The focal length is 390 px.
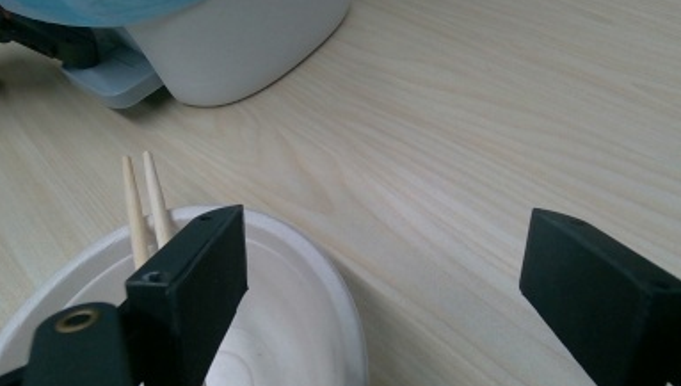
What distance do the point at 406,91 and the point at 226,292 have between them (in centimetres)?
20.2

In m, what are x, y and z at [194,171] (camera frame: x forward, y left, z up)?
(0.233, 0.087, 0.013)

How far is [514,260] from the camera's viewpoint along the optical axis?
181 millimetres

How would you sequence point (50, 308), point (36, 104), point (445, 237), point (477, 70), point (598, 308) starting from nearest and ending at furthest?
point (598, 308) → point (50, 308) → point (445, 237) → point (477, 70) → point (36, 104)

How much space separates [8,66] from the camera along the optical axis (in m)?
0.32

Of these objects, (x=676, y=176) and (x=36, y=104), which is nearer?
(x=676, y=176)

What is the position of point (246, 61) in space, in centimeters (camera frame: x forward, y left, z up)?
(24.2, 5.8, 8.2)

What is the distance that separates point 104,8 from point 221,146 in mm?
91

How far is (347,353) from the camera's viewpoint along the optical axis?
0.407 ft

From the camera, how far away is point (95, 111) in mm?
274

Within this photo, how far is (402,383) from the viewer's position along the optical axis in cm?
15.6

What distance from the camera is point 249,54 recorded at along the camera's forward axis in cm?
24.0

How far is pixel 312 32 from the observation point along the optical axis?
27.1 cm

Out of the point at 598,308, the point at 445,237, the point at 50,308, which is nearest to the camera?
the point at 598,308

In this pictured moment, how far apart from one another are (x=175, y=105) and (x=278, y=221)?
16.2cm

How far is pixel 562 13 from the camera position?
287 millimetres

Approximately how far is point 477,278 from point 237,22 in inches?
7.42

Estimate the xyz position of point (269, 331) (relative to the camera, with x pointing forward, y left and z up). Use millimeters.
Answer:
(172, 32, -62)

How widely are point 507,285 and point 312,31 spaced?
0.676ft

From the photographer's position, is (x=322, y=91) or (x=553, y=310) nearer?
(x=553, y=310)

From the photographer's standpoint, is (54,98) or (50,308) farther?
(54,98)

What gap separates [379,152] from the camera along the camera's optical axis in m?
0.23

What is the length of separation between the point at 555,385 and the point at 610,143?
0.14m
